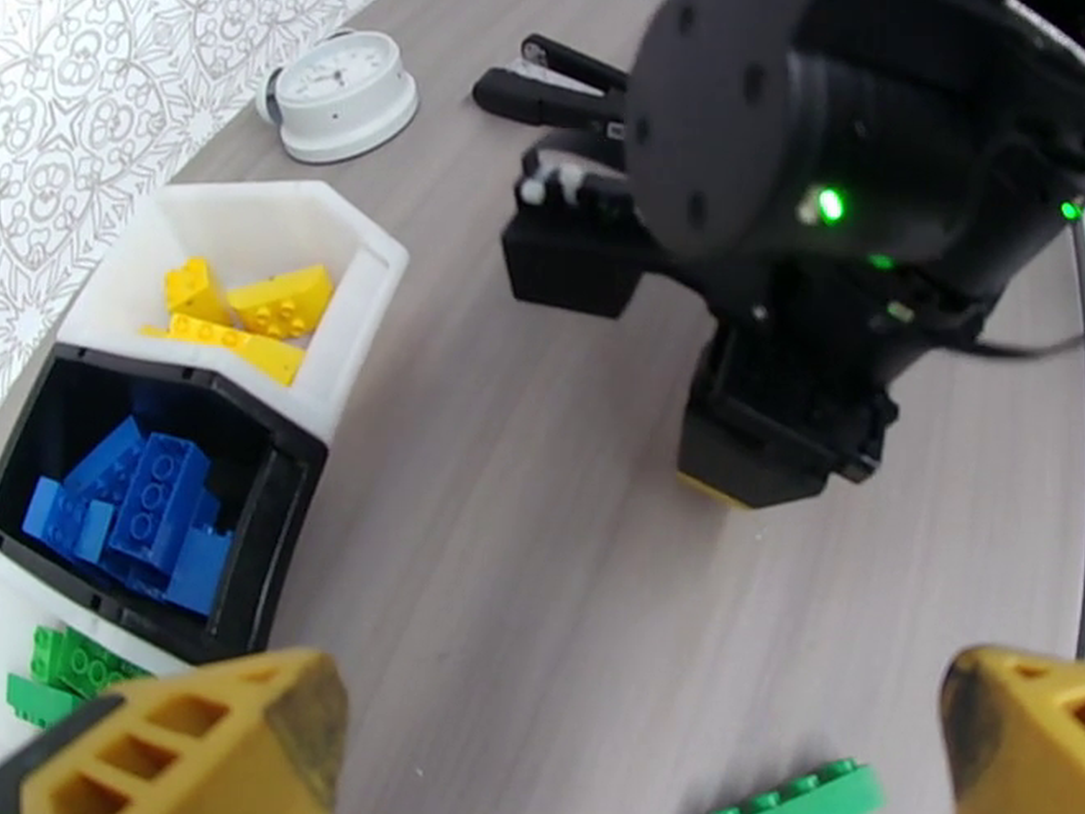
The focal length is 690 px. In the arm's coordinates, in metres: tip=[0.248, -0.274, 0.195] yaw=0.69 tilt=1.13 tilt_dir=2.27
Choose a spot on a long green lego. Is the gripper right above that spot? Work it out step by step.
Long green lego: at (823, 801)
Where the gripper would land: (643, 771)
Gap right in the picture ≈ 0.066 m
Gap up in the picture ≈ -0.019 m
Picture right, in the arm's axes = (cos(yaw), sin(yaw)) = (cos(0.69), sin(0.69)) = (0.771, 0.637)
Picture up, in the arm's axes = (-sin(yaw), cos(yaw)) = (-0.637, 0.771)
Move = gap right × picture right + gap up × picture up = 0.066 × (0.771, 0.637) + (-0.019) × (-0.637, 0.771) = (0.063, 0.027) m
Target = tip + move = (0.248, -0.274) + (0.063, 0.027) = (0.311, -0.247) m
Distance to move = √(0.063² + 0.027²) = 0.069 m
Lined up (within 0.02 m)? 0.069 ≥ 0.02, so no
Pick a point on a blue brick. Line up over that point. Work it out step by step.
Blue brick: at (156, 509)
Where the gripper would land: (643, 771)
Gap right in the picture ≈ -0.226 m
Gap up in the picture ≈ 0.086 m
Picture right, in the arm's axes = (cos(yaw), sin(yaw)) = (cos(0.69), sin(0.69)) = (0.771, 0.637)
Picture up, in the arm's axes = (-sin(yaw), cos(yaw)) = (-0.637, 0.771)
Move = gap right × picture right + gap up × picture up = -0.226 × (0.771, 0.637) + 0.086 × (-0.637, 0.771) = (-0.229, -0.078) m
Target = tip + move = (0.248, -0.274) + (-0.229, -0.078) = (0.019, -0.352) m
Distance to move = √((-0.229)² + (-0.078)²) = 0.242 m
Lined up already (within 0.02 m)? 0.242 ≥ 0.02, so no
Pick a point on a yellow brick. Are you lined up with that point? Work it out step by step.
Yellow brick: at (189, 288)
Where the gripper would land: (643, 771)
Gap right in the picture ≈ -0.265 m
Gap up in the picture ≈ 0.226 m
Picture right, in the arm's axes = (cos(yaw), sin(yaw)) = (cos(0.69), sin(0.69)) = (0.771, 0.637)
Picture up, in the arm's axes = (-sin(yaw), cos(yaw)) = (-0.637, 0.771)
Move = gap right × picture right + gap up × picture up = -0.265 × (0.771, 0.637) + 0.226 × (-0.637, 0.771) = (-0.348, 0.005) m
Target = tip + move = (0.248, -0.274) + (-0.348, 0.005) = (-0.100, -0.269) m
Distance to move = √((-0.348)² + 0.005²) = 0.348 m
Lined up (within 0.02 m)? 0.348 ≥ 0.02, so no
